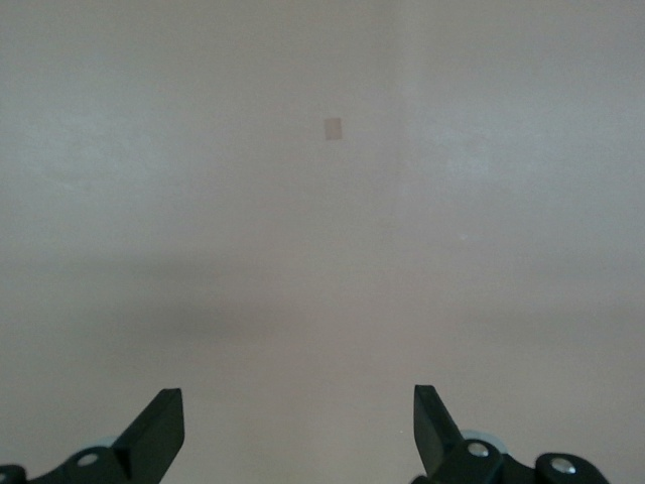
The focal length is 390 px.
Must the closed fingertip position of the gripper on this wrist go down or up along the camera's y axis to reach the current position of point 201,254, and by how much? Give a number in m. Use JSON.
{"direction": "up", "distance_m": 0.050}

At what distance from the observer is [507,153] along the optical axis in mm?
554

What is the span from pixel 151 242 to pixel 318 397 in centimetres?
34.6

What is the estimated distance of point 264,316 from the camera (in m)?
0.588

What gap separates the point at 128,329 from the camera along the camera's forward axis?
0.591 meters

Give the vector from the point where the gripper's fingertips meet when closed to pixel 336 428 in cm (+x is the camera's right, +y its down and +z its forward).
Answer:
(2.7, 22.5, 45.0)

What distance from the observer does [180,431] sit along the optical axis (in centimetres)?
15.1

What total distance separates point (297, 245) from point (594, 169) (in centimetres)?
44.2

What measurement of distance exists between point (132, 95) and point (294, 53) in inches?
9.21

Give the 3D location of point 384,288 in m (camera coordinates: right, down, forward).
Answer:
(0.088, 0.063, 0.583)

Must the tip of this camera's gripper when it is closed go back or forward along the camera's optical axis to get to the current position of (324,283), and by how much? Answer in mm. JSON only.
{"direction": "forward", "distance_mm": 417}

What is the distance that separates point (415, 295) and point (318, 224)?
0.180 m

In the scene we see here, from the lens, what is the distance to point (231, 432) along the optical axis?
0.615m

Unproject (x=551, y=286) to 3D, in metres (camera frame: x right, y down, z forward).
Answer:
(0.339, 0.061, 0.582)

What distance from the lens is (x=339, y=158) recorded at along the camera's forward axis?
1.821ft

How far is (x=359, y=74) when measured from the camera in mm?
539

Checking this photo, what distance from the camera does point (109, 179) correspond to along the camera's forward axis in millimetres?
559

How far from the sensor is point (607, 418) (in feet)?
2.007

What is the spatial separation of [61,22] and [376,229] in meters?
0.518

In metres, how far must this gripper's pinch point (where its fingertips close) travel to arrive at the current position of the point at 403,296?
0.439

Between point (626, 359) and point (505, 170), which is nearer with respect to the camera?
point (505, 170)

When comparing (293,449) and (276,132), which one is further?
(293,449)

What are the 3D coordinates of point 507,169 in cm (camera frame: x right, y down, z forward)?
(26.1, -11.0, 55.8)

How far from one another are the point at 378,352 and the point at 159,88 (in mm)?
497

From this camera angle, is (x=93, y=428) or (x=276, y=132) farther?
(x=93, y=428)
